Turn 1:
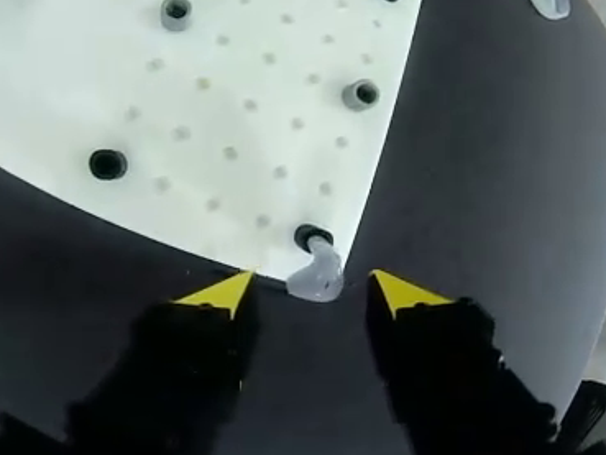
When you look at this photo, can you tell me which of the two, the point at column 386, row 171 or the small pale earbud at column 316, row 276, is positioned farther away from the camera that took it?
the point at column 386, row 171
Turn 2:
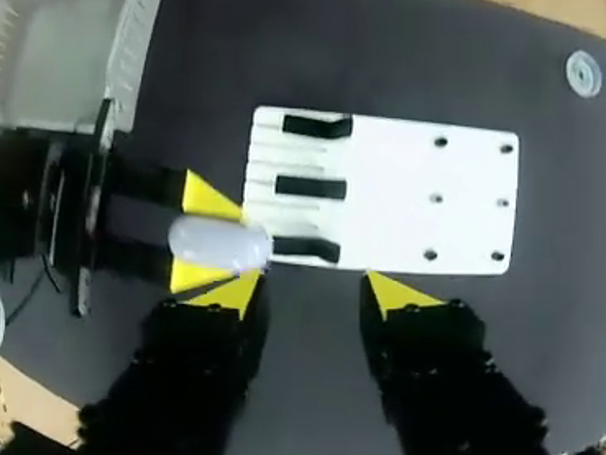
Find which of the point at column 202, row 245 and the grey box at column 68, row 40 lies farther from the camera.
the grey box at column 68, row 40
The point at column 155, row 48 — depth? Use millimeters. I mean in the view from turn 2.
360 mm
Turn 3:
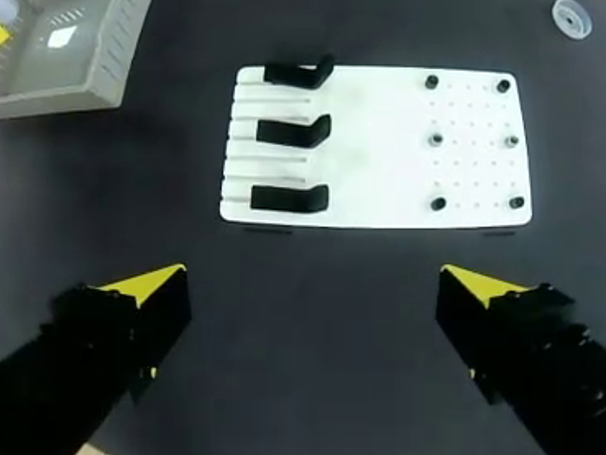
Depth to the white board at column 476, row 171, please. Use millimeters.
293 mm
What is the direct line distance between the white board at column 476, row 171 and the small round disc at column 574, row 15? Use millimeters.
289 mm
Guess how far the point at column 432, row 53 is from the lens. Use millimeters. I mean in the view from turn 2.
336 mm
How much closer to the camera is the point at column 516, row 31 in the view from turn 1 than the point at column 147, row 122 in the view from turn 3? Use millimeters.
172 mm
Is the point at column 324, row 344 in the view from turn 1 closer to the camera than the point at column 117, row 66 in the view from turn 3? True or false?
true
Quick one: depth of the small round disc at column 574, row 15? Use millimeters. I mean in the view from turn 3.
288 mm
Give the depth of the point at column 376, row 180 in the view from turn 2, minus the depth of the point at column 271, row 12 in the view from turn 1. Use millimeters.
225 mm
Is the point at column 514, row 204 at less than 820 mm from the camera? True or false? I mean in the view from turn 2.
true
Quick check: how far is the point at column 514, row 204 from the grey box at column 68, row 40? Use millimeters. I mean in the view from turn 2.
640 mm
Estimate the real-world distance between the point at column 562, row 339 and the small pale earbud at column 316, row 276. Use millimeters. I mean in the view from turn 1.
282 mm
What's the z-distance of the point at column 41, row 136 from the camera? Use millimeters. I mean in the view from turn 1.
101 mm
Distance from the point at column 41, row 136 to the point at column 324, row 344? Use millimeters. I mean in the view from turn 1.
147 mm
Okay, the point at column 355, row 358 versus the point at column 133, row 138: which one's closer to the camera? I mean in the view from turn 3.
the point at column 355, row 358
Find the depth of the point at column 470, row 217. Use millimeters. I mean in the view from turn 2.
342 mm
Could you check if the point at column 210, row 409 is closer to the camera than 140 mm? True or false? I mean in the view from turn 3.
false
